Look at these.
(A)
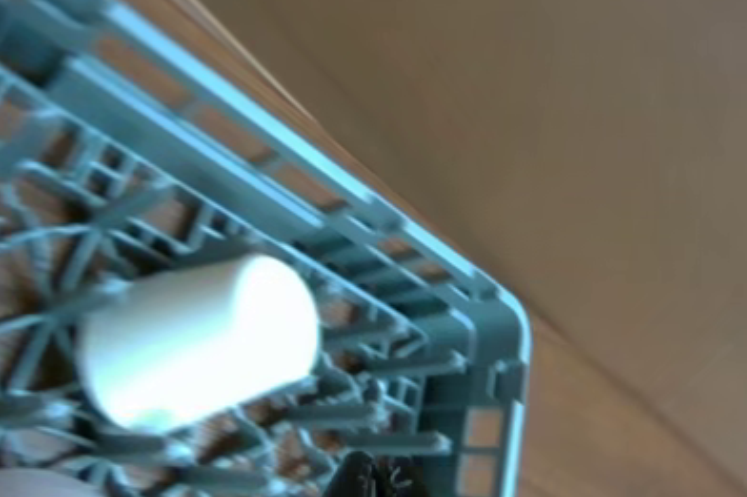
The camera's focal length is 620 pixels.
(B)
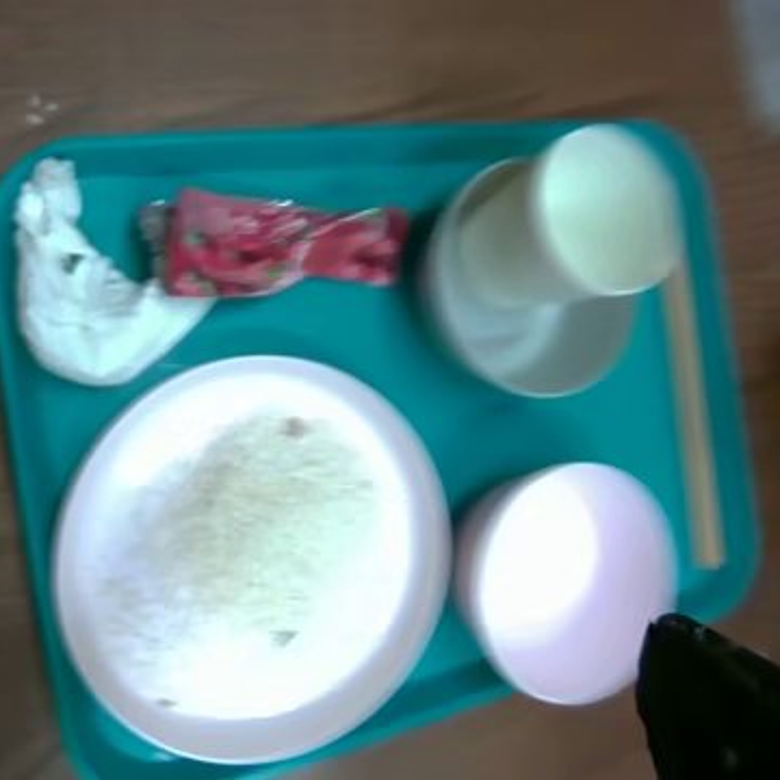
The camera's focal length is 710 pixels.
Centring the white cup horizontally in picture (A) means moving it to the right.
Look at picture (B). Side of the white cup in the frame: right.
